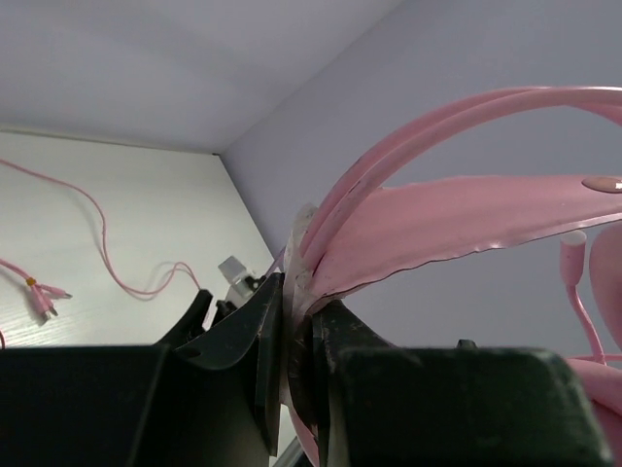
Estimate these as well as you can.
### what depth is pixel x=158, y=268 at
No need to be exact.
71 centimetres

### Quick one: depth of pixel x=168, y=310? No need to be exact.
68 centimetres

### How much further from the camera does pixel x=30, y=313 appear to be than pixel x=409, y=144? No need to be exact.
37 centimetres

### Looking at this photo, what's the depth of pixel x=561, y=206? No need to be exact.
11 centimetres

